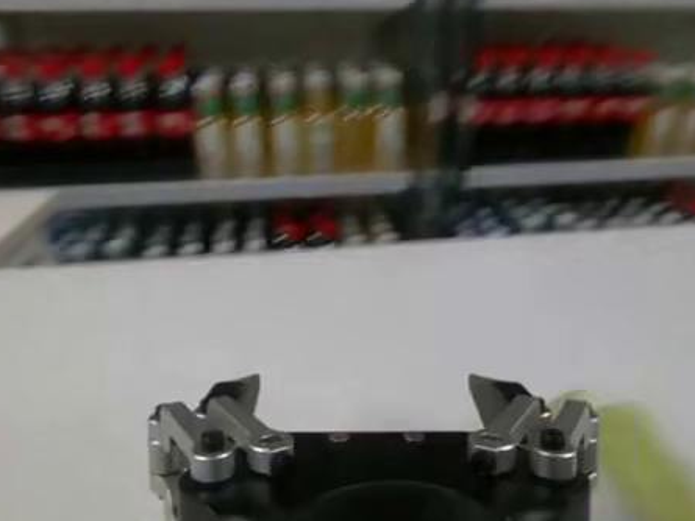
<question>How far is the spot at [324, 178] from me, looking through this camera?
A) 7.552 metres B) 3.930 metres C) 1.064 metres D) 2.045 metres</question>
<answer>C</answer>
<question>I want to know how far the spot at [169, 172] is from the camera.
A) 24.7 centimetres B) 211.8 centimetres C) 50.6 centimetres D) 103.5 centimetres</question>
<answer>D</answer>
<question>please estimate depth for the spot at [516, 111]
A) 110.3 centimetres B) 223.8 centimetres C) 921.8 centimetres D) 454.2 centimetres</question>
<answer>A</answer>
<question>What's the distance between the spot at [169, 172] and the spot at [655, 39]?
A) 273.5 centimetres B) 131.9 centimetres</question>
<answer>B</answer>
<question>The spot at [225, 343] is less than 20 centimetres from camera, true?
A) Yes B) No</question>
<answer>B</answer>
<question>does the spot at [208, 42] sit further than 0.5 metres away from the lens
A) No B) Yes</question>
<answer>B</answer>
